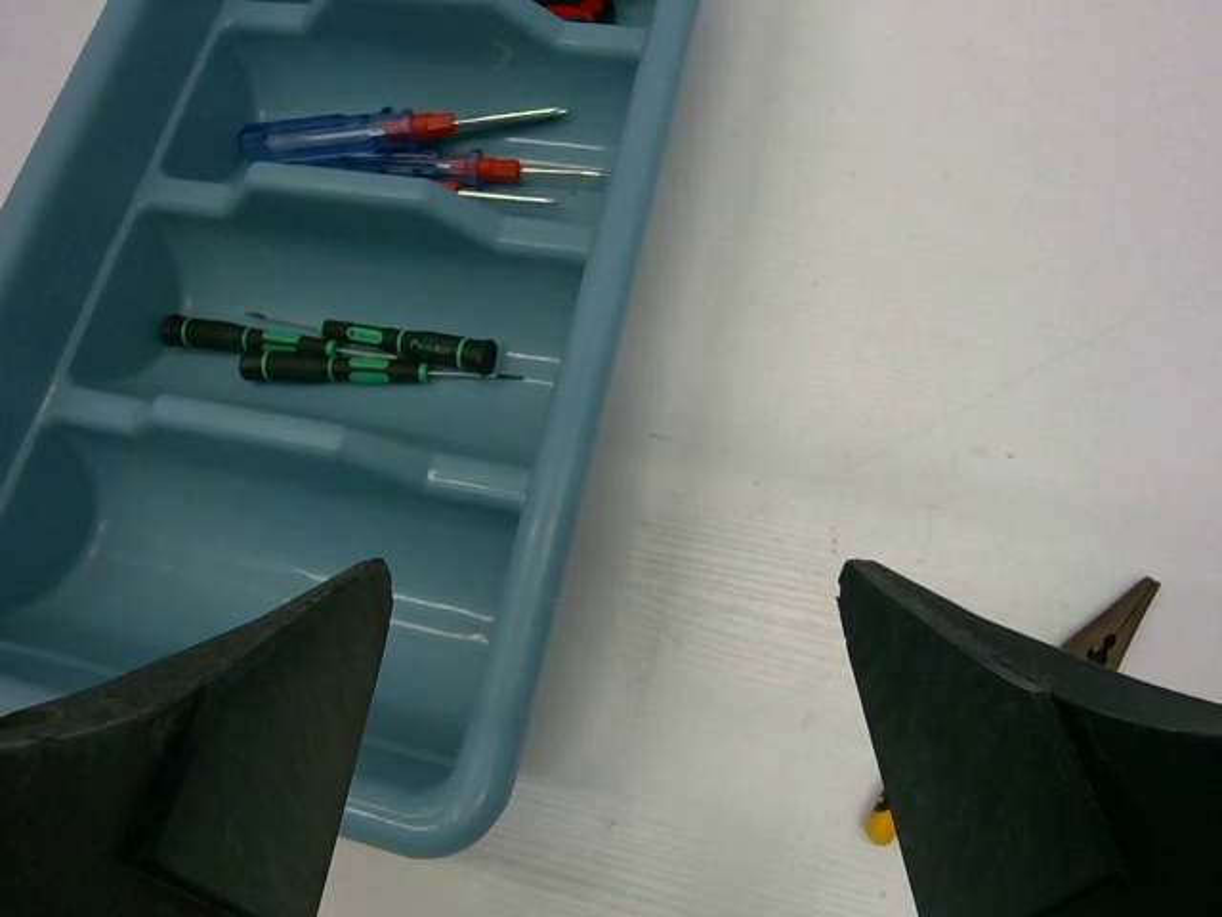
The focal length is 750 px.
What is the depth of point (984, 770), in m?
0.09
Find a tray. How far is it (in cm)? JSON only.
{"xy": [180, 495], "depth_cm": 36.7}
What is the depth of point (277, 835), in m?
0.10
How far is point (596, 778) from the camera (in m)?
0.32
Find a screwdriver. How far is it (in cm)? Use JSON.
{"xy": [316, 138], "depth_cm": 40.3}
